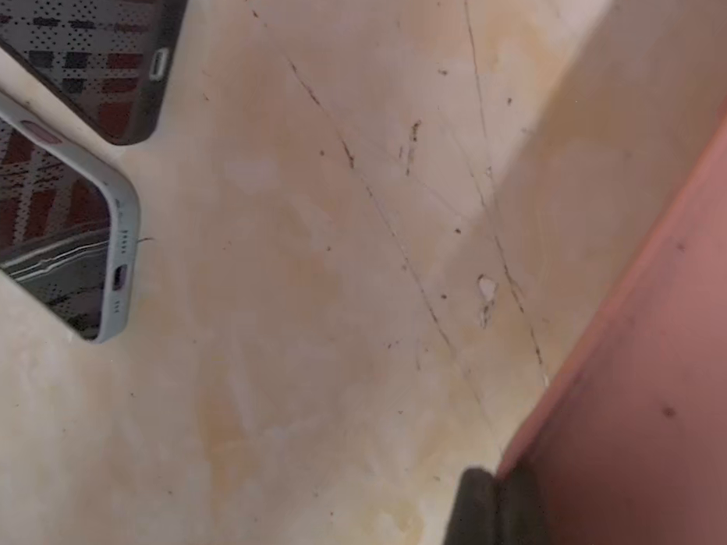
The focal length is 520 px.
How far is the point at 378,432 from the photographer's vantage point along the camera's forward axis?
19.6 centimetres

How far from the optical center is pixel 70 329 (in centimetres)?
29.5

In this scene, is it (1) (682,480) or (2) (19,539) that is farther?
(2) (19,539)

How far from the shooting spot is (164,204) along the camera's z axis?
0.747 feet

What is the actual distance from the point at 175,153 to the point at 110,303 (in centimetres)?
7.2

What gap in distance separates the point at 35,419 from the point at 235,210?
20.2cm

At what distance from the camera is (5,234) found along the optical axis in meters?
0.278

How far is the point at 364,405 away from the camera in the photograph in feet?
0.643

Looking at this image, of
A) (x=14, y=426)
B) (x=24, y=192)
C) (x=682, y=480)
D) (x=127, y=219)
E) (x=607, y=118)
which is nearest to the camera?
(x=682, y=480)

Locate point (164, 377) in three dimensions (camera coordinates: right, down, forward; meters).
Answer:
(-0.079, 0.040, 0.261)

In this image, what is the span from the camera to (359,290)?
182mm

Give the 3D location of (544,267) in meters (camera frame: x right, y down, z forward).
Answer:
(0.050, -0.001, 0.139)

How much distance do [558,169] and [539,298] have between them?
3.5 centimetres

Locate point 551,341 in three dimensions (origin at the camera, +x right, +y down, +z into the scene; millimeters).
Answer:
(54, 18, 145)

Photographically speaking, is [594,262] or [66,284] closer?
[594,262]

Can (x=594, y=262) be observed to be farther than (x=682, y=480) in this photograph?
Yes

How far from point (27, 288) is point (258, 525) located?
0.465ft

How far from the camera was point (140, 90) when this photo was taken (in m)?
0.204

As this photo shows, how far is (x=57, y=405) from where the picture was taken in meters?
0.322

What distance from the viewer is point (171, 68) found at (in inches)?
7.97

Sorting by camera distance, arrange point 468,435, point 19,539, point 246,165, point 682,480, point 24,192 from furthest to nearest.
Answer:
point 19,539 > point 24,192 > point 246,165 > point 468,435 > point 682,480

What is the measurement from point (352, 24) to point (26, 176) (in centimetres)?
16.9

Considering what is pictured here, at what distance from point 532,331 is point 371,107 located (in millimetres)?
78
